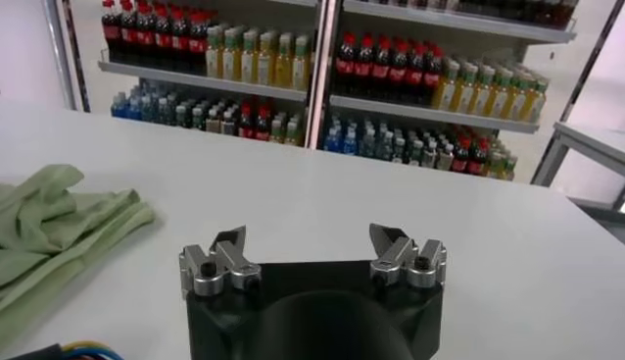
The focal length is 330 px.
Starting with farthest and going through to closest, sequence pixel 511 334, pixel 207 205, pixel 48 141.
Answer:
pixel 48 141 → pixel 207 205 → pixel 511 334

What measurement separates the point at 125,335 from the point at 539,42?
69.59 inches

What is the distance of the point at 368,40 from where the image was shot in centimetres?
129.0

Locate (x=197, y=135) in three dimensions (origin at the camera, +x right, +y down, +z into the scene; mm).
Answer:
(-208, -79, 588)

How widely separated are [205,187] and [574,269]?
46.5 cm

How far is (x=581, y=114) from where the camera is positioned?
6.149 feet

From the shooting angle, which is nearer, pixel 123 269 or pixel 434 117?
pixel 123 269

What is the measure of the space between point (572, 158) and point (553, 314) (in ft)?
7.191

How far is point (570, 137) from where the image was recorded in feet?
3.613

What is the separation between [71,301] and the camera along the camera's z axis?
25.7 centimetres

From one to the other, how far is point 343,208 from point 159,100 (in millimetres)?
1295

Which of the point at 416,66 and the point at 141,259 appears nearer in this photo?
the point at 141,259

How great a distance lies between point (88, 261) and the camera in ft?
0.968

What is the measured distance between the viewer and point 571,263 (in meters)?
0.386

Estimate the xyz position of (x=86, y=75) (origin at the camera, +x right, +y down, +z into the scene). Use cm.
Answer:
(-147.2, -68.2, 212.4)

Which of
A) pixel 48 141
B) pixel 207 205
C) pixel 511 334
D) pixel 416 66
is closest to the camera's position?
pixel 511 334

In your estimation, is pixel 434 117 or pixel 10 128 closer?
pixel 10 128

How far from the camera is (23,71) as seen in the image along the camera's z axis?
1.920 meters

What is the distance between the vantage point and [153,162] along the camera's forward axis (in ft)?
1.571

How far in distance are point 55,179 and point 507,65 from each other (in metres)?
1.645

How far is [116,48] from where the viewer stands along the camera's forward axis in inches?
54.19

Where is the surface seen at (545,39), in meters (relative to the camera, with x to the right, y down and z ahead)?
(0.886, -0.533, 1.224)

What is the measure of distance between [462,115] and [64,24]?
2.333 metres
